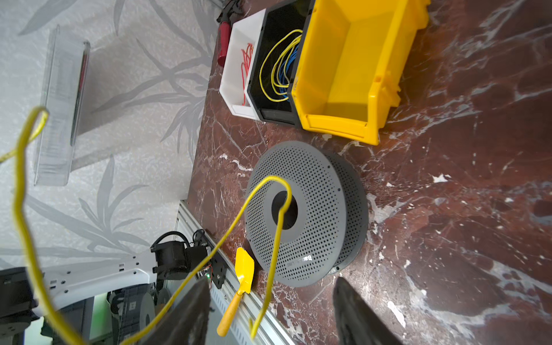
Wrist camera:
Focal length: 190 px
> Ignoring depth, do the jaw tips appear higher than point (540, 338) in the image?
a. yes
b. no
a
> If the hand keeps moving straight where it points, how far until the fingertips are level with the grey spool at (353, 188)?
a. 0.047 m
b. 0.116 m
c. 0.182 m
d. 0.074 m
c
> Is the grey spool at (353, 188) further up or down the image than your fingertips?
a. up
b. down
a
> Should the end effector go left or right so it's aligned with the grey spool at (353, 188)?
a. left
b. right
b
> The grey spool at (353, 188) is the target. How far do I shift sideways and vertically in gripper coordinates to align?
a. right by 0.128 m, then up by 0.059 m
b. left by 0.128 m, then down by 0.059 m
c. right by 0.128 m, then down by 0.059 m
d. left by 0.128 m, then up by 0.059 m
c
